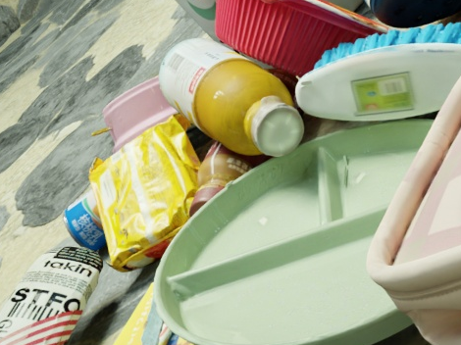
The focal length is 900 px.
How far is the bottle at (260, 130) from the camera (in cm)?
76.3
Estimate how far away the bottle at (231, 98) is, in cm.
70.3
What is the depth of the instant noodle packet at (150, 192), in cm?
79.9
